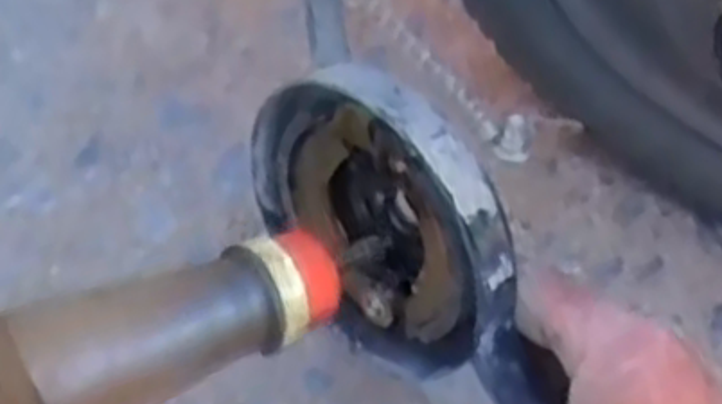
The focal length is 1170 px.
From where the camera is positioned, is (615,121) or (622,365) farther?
(615,121)

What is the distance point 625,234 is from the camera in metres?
0.52

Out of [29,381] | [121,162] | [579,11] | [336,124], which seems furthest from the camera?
[121,162]

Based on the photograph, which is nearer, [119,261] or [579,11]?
[579,11]

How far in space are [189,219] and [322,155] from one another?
0.17 meters

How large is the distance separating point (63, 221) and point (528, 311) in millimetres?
260

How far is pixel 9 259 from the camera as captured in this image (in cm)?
53.1

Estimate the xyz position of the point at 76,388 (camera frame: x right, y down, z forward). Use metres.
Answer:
(-0.073, 0.048, 0.304)

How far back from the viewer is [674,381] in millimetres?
325

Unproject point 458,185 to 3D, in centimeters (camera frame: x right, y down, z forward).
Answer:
(2.8, -0.5, 33.7)

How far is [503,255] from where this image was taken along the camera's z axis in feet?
1.13

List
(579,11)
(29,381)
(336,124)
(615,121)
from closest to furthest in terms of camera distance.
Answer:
(29,381)
(336,124)
(579,11)
(615,121)

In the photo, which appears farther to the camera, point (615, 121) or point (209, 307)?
point (615, 121)

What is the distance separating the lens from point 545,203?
0.53 metres

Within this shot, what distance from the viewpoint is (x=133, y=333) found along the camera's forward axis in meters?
0.32

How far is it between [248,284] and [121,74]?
261 millimetres

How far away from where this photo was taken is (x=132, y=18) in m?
0.58

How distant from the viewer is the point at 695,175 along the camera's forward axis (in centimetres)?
49.7

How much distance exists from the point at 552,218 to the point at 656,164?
53mm

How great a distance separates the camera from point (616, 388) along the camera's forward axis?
0.33 meters

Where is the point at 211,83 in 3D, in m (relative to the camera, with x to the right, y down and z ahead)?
(-0.073, -0.057, 0.569)

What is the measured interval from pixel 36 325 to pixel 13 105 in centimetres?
27.8

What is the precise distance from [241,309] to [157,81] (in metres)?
0.26
